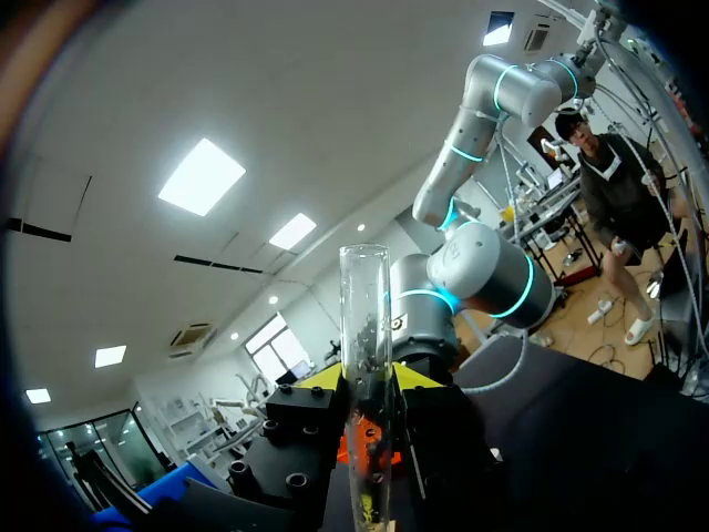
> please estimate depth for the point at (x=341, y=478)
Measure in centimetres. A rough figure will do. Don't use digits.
Forty-two centimetres.
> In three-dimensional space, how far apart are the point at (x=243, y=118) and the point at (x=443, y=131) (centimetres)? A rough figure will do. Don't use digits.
Three hundred twenty-six centimetres.
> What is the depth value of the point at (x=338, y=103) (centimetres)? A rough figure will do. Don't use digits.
One hundred seventy centimetres.
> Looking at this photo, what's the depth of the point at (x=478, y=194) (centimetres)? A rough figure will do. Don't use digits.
Five hundred thirty-one centimetres.
